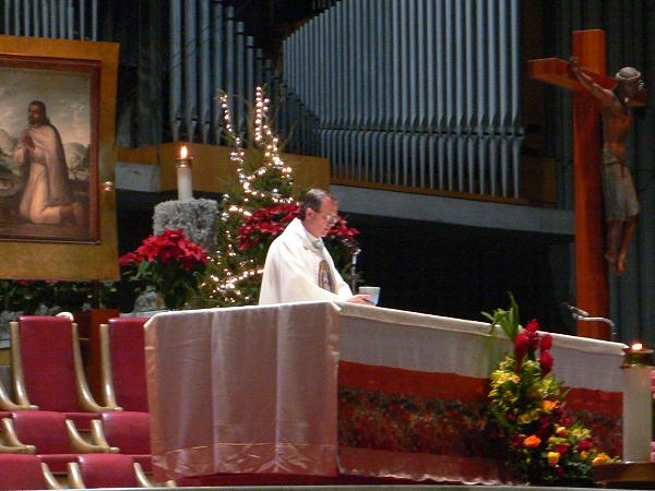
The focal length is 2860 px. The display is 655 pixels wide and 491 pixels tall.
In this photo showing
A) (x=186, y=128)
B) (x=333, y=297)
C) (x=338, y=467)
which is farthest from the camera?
(x=186, y=128)

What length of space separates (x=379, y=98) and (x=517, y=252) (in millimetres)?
2893

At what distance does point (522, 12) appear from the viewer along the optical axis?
77.9ft

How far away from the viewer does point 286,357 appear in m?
10.2

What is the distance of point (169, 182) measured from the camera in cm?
2060

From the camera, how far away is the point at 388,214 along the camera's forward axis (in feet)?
73.3

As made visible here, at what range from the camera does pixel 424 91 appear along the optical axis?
22301mm

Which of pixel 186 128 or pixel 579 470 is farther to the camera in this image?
pixel 186 128

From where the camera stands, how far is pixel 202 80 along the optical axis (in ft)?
70.5

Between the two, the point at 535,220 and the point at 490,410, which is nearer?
the point at 490,410

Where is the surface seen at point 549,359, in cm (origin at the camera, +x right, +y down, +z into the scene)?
(83, 43, 1070)

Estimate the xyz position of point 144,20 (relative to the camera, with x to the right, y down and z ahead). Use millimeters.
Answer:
(-1438, -1773, 22518)

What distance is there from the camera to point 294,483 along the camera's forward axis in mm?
10166

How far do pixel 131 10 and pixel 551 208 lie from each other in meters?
3.84

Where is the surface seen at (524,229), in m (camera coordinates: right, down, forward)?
(1.60, -0.13, 23.26)

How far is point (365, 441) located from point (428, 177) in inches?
499

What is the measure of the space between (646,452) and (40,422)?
507 cm

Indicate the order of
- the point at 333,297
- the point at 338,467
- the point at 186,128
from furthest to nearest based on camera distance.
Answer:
the point at 186,128 → the point at 333,297 → the point at 338,467

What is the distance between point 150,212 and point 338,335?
1252 centimetres

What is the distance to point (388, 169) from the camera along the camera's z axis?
73.8ft

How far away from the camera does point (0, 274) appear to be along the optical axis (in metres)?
16.0

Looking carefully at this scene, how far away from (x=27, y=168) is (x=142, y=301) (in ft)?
3.66

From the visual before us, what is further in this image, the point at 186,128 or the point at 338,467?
the point at 186,128
